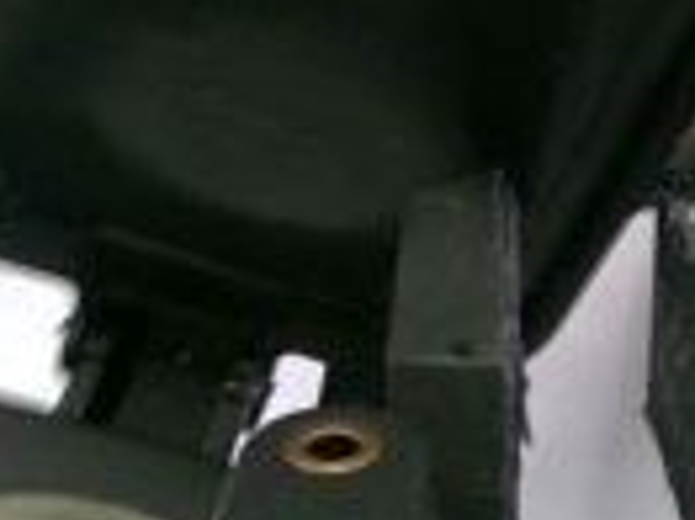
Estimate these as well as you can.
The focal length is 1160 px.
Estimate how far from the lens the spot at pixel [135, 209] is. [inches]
Around 4.2 inches.
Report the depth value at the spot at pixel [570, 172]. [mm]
The camera is 92 millimetres from the spot at pixel [570, 172].
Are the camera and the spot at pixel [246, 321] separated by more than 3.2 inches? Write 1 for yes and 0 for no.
1
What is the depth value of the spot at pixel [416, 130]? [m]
0.095 metres or so.
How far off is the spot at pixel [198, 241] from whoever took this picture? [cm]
Somewhere near 10.8 centimetres.
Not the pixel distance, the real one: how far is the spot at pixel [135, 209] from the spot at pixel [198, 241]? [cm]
roughly 0.6 centimetres
